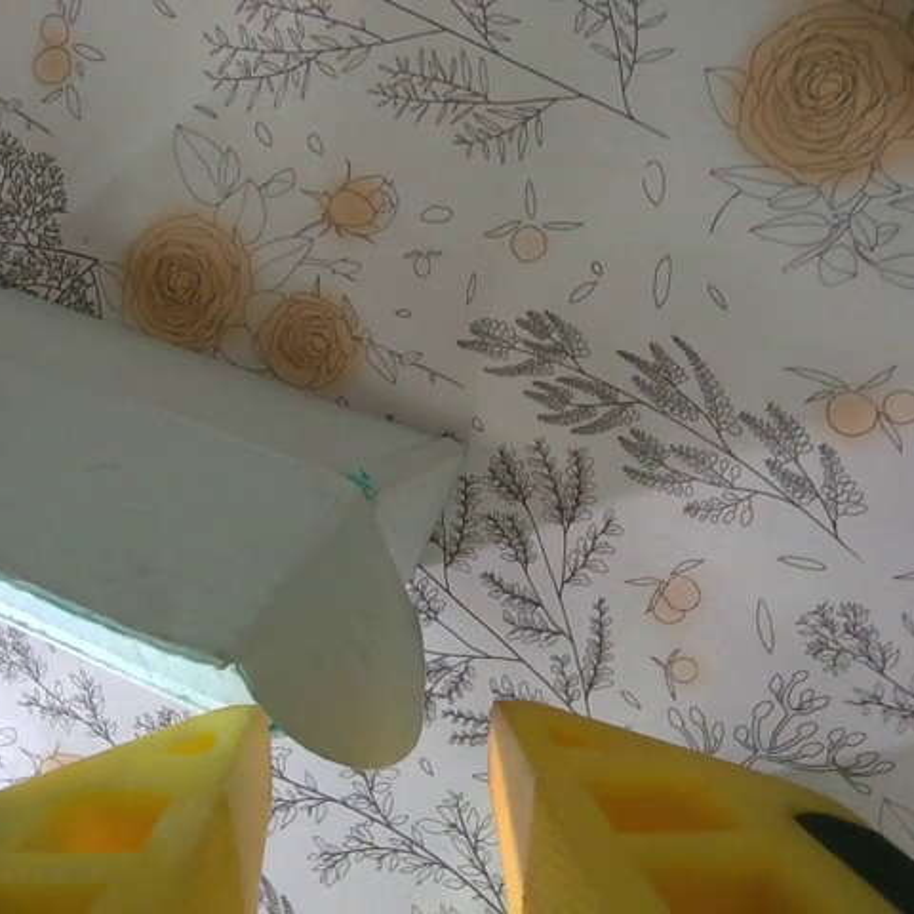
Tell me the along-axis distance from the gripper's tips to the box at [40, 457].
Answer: 2.5 centimeters
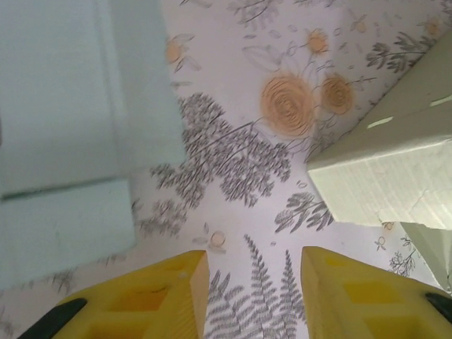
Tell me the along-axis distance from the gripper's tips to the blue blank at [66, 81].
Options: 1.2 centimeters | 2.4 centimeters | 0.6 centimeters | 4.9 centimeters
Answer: 4.9 centimeters
